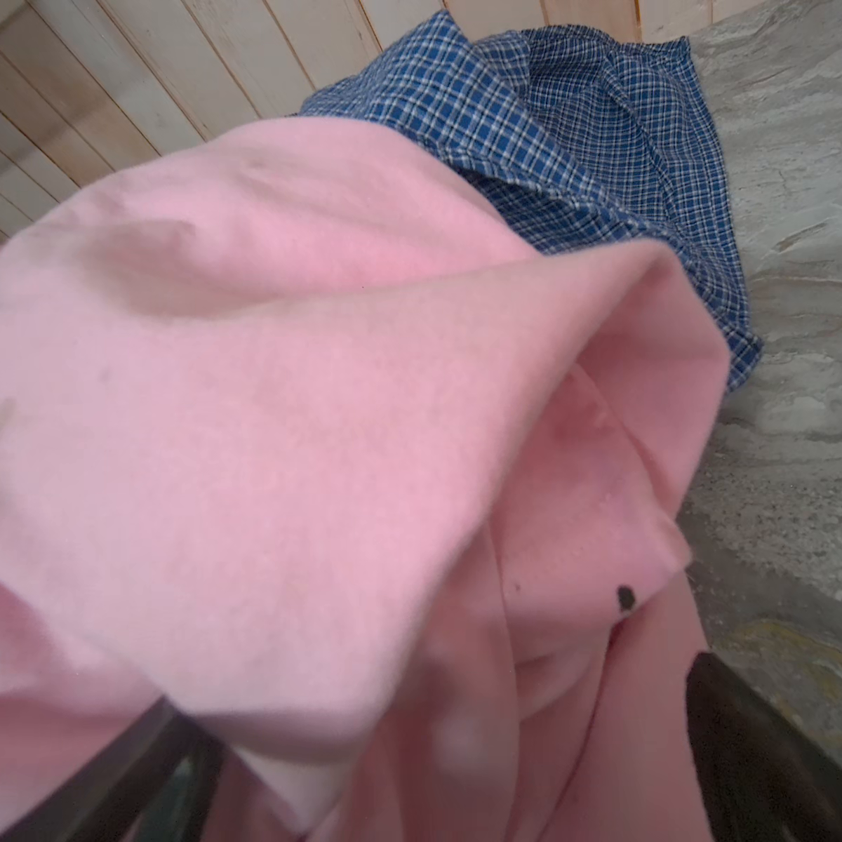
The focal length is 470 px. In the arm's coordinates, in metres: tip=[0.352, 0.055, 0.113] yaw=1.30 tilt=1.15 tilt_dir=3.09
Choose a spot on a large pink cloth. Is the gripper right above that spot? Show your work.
Large pink cloth: pixel (266, 451)
Where the gripper would land: (573, 724)
Gap right in the picture: about -0.003 m
Gap up in the picture: about 0.022 m
Picture right, in the arm's axes = (cos(yaw), sin(yaw)) = (cos(1.30), sin(1.30)) = (0.267, 0.964)
Picture up, in the arm's axes = (-sin(yaw), cos(yaw)) = (-0.964, 0.267)
Move = gap right * picture right + gap up * picture up = -0.003 * (0.267, 0.964) + 0.022 * (-0.964, 0.267) = (-0.022, 0.003) m
Target = tip + move = (0.352, 0.055) + (-0.022, 0.003) = (0.330, 0.058) m
Length of the move = sqrt((-0.022)^2 + 0.003^2) = 0.022 m
Lined up (within 0.02 m)? 0.022 >= 0.02, so no
